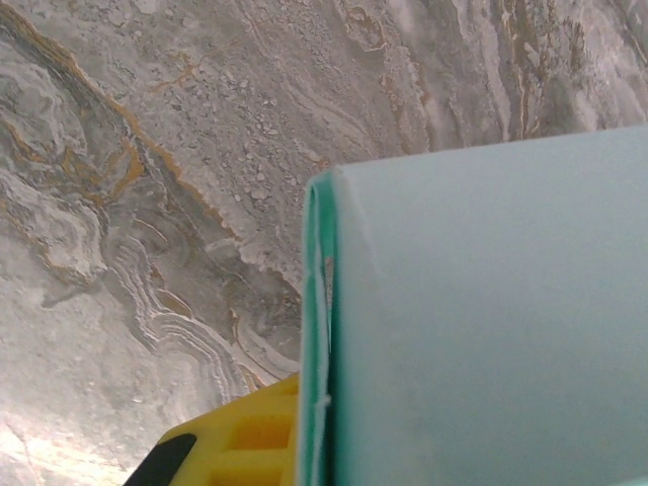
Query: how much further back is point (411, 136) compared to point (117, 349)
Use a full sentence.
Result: The front-to-back separation from point (117, 349) back to point (411, 136) is 5.1 centimeters.
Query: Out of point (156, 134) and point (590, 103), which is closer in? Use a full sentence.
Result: Looking at point (156, 134) and point (590, 103), what sits nearer the lens is point (156, 134).
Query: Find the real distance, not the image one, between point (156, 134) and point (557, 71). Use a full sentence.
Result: The distance from point (156, 134) to point (557, 71) is 23.7 centimeters.
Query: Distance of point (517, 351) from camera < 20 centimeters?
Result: yes
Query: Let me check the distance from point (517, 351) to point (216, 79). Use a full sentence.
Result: Taking depth into account, point (517, 351) and point (216, 79) are 14.5 centimeters apart.
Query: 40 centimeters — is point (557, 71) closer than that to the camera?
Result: yes
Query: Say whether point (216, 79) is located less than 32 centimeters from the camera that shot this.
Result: yes
